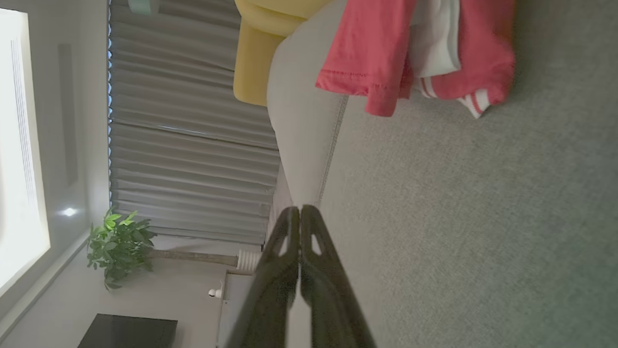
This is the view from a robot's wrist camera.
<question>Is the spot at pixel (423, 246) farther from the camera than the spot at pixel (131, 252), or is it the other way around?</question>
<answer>the spot at pixel (131, 252)</answer>
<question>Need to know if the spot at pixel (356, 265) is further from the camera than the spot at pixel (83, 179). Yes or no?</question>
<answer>no</answer>
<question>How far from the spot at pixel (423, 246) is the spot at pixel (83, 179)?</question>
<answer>4.47 meters</answer>
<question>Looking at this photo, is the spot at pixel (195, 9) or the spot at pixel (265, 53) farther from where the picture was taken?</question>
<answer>the spot at pixel (195, 9)</answer>
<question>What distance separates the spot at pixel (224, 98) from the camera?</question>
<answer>3.64 meters</answer>
